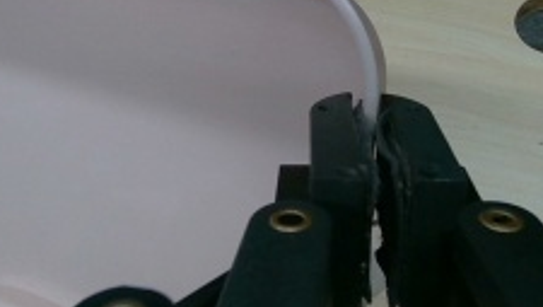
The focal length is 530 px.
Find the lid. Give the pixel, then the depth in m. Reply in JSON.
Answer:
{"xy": [76, 114], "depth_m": 0.212}

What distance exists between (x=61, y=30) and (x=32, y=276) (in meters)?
0.103

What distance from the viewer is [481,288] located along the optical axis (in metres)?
0.064

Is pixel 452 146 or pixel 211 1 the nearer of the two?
pixel 211 1

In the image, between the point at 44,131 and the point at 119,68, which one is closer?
the point at 119,68

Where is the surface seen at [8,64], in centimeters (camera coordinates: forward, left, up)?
(22.3, 10.7, 3.7)

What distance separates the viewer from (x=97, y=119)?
0.207m

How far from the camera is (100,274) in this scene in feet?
0.707

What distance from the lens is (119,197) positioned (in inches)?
8.18

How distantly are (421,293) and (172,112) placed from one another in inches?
5.14

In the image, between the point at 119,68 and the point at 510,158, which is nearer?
the point at 119,68

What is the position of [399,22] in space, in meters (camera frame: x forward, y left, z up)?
(0.348, -0.088, 0.090)

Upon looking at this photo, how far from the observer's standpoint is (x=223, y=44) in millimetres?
173

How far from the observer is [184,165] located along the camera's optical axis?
192 millimetres

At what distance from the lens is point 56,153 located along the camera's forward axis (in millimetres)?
219

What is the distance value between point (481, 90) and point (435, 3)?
0.076 metres

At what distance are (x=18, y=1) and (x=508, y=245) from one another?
20.7 cm

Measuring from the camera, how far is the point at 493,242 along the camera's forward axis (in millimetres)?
67
